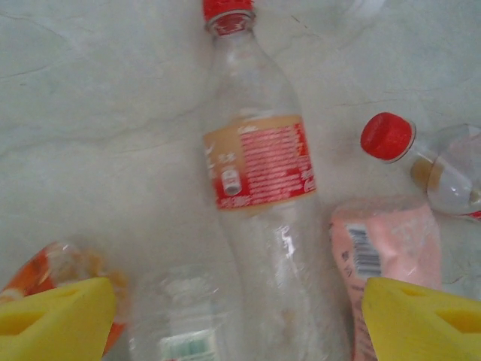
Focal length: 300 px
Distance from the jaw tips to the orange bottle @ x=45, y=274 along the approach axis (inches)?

~1.5 in.

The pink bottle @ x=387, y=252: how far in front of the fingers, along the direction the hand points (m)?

~0.065 m.

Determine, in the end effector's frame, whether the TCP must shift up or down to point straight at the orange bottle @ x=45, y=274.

Down.

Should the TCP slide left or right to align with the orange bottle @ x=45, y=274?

Left.

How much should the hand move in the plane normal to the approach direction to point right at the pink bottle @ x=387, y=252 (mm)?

Right 86 mm, then down 38 mm.

